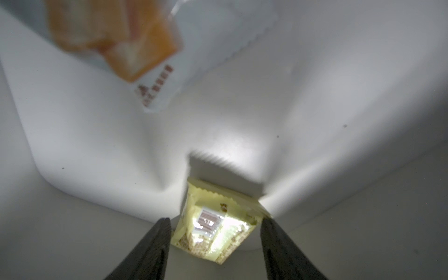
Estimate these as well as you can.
<question>Aligning with the pale yellow packet. Lateral correction? Vertical correction? In cm, please.</question>
<answer>right 0.2; up 0.9</answer>
